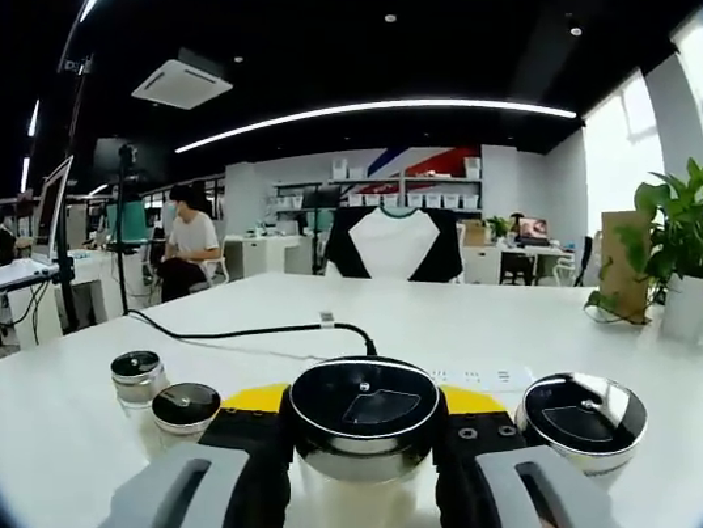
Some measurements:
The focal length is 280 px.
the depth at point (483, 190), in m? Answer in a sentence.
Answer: The depth of point (483, 190) is 4.251 m.
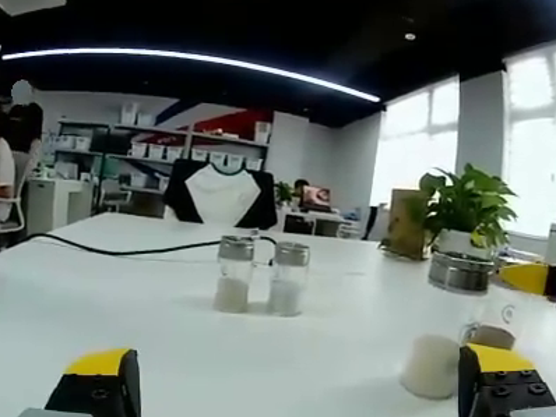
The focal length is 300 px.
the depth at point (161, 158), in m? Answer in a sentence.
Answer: The depth of point (161, 158) is 4.735 m.
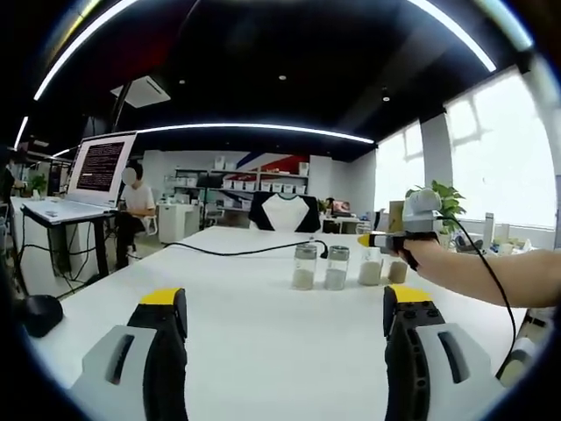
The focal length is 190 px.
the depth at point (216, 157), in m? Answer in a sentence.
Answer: The depth of point (216, 157) is 4.991 m.
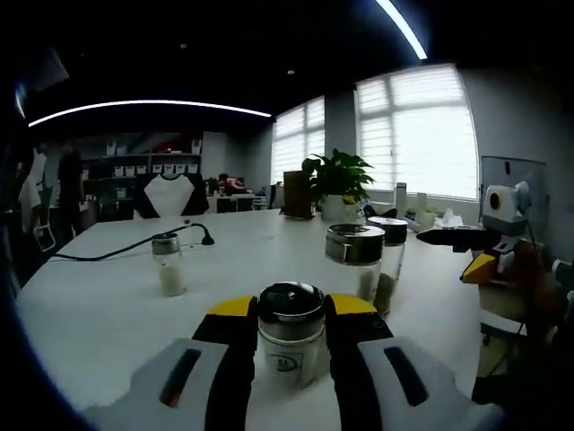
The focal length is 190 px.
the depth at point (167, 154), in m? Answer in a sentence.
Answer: The depth of point (167, 154) is 3.801 m.
